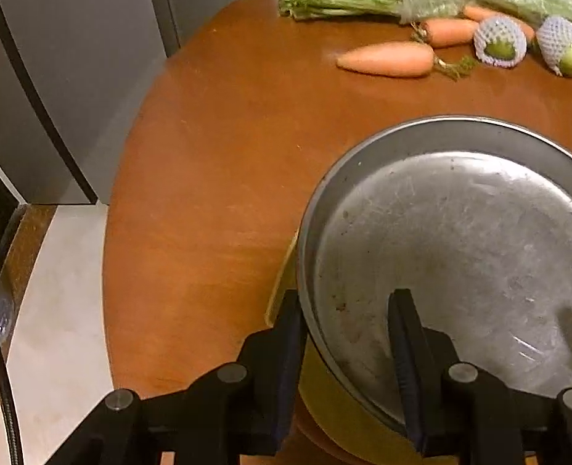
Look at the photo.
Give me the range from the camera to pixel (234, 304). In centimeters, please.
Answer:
~20.9 centimeters
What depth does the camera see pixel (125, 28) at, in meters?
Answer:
~0.701 meters
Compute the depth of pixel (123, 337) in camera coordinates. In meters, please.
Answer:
~0.203 meters
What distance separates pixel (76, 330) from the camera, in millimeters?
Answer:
~1020 millimeters
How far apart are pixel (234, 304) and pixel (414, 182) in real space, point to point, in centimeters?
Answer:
~11.9 centimeters
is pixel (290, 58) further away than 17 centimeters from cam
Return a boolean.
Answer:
True
